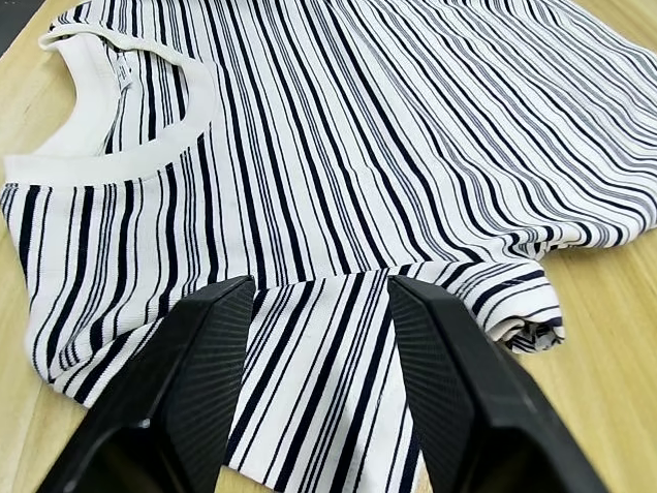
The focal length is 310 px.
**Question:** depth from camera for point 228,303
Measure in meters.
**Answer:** About 0.080 m

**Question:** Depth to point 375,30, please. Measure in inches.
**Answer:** About 9.8 in

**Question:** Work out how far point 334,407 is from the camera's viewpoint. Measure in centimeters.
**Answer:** About 10.3 cm

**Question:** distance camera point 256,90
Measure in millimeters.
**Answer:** About 199 mm

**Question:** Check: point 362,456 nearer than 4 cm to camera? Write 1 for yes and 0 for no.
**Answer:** 0

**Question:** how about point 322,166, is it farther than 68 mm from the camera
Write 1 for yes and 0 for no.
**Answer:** 1

